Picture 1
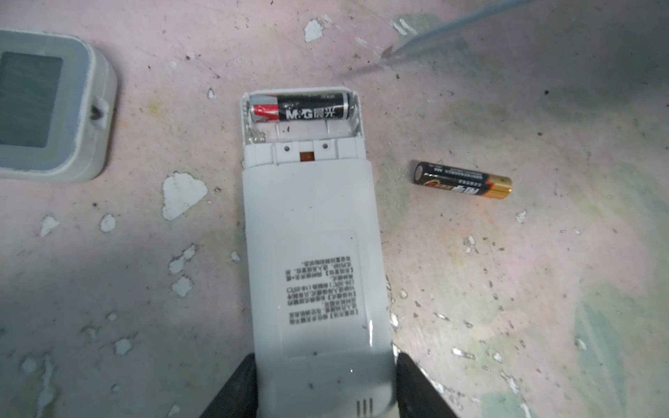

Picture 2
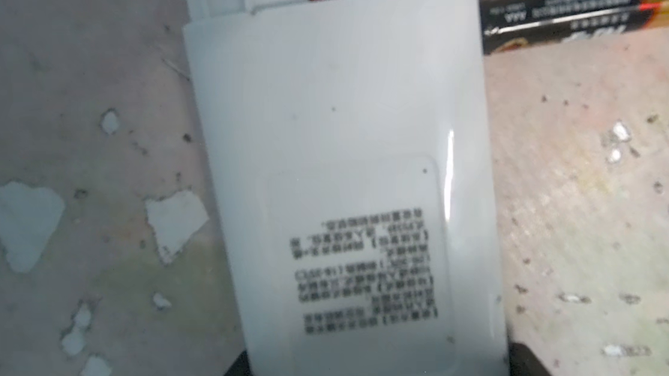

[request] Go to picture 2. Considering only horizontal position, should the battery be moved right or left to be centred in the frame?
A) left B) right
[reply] A
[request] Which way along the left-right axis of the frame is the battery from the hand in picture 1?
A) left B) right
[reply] B
